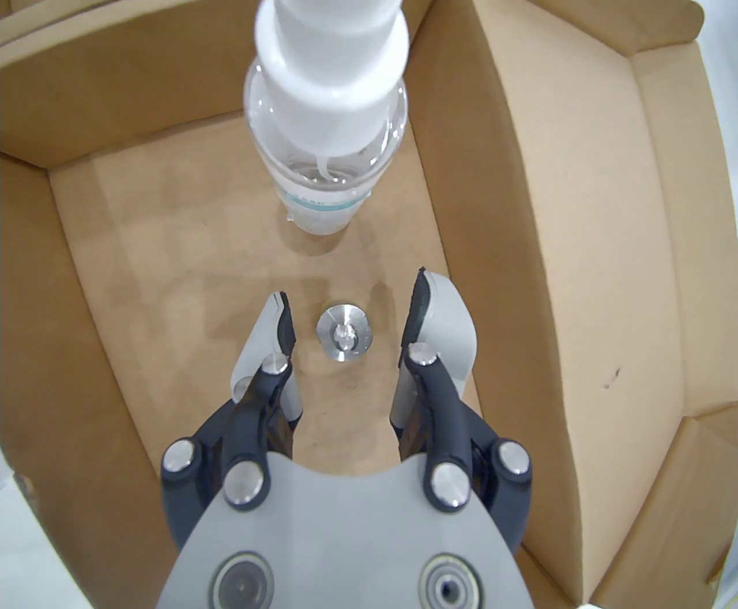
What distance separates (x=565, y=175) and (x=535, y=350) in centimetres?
7.9

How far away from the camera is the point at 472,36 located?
0.10 metres

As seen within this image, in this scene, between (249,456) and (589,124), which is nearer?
(249,456)

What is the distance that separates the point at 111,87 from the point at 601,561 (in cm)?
33.8

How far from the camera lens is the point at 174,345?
5.93 inches

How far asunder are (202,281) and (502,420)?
7.58 inches

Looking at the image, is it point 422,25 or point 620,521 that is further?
point 620,521

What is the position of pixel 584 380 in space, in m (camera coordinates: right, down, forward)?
(0.103, 0.040, 0.121)

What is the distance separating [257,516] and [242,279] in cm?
12.3

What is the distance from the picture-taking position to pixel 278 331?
0.10m

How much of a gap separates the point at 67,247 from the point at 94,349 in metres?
0.06

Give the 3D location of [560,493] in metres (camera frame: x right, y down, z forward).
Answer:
(0.102, 0.102, 0.131)

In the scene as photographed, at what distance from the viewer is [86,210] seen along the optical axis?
139 mm

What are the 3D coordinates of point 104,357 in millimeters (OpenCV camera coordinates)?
(-140, 35, 144)

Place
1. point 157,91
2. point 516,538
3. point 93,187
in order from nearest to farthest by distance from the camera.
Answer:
1. point 516,538
2. point 157,91
3. point 93,187

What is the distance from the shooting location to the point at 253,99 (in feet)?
0.20

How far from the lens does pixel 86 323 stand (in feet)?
0.45

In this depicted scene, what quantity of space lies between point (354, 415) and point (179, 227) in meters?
0.15

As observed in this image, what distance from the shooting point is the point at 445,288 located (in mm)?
106

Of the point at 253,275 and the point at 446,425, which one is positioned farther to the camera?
the point at 253,275

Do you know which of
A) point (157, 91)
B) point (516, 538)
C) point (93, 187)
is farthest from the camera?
point (93, 187)

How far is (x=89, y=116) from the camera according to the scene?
0.373 feet

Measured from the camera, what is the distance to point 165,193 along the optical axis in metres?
0.14
